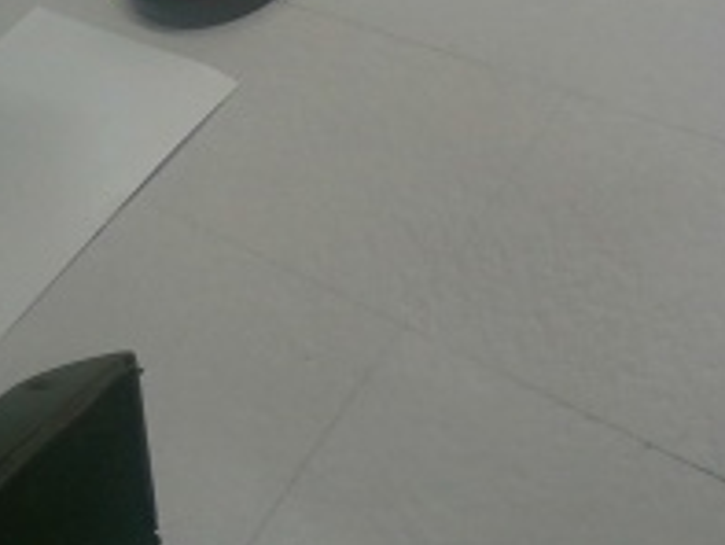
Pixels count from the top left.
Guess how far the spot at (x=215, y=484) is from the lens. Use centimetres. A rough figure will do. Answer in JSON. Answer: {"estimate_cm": 20}
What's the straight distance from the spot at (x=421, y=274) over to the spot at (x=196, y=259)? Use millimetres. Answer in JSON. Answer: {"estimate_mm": 67}
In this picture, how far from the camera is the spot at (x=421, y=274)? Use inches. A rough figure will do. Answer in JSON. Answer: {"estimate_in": 8}
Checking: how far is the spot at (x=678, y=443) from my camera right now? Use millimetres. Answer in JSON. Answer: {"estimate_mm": 171}
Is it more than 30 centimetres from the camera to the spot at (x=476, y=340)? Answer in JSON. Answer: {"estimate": false}
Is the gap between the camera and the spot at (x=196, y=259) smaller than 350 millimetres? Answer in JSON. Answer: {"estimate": true}
